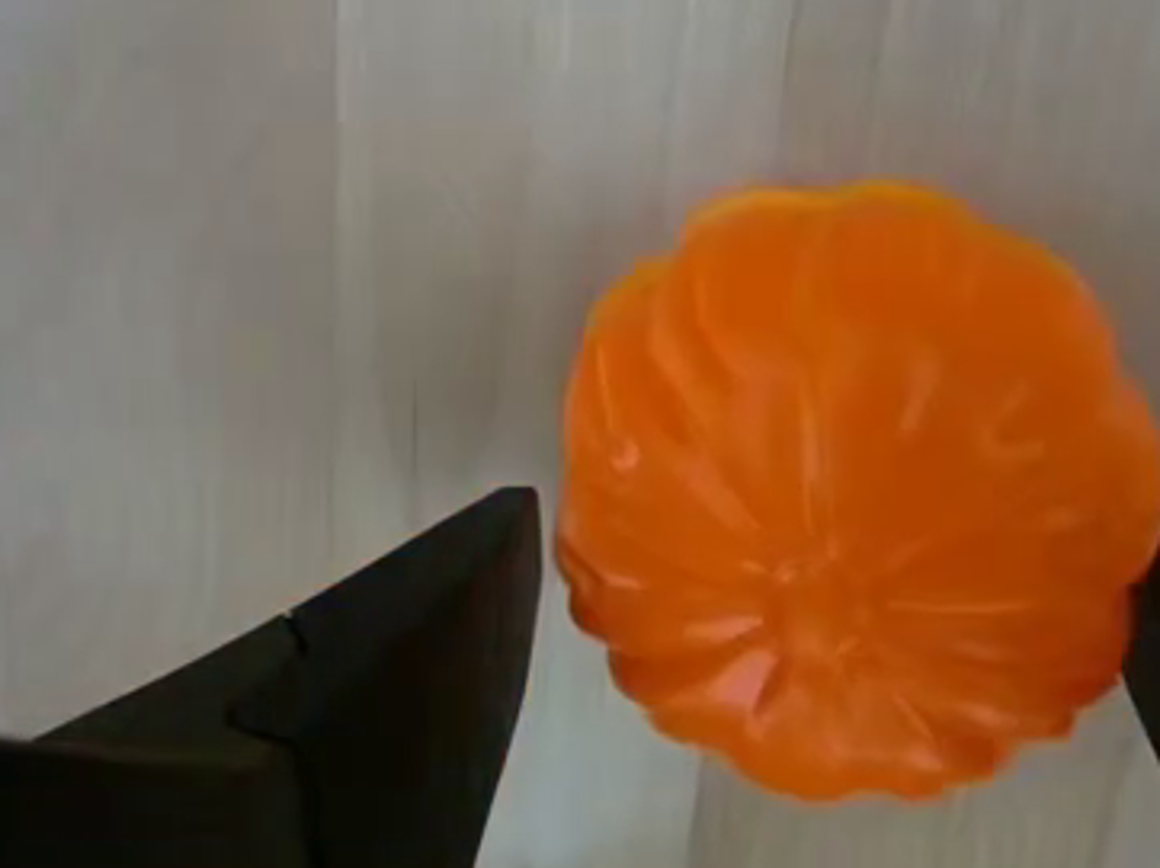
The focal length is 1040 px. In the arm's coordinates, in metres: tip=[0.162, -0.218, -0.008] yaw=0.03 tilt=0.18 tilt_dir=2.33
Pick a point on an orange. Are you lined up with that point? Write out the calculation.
Orange: pixel (866, 456)
Spot straight below the gripper: (791, 530)
Offset right in the picture ≈ 0.006 m
Offset up in the picture ≈ 0.016 m
Picture right, in the arm's axes = (cos(yaw), sin(yaw)) = (cos(0.03), sin(0.03)) = (1.000, 0.030)
Picture up, in the arm's axes = (-sin(yaw), cos(yaw)) = (-0.030, 1.000)
Move = offset right × picture right + offset up × picture up = 0.006 × (1.000, 0.030) + 0.016 × (-0.030, 1.000) = (0.006, 0.016) m
Goal = tip + move = (0.162, -0.218) + (0.006, 0.016) = (0.168, -0.202) m
Distance to move = √(0.006² + 0.016²) = 0.017 m
Lined up (within 0.02 m)? 0.017 < 0.02, so yes
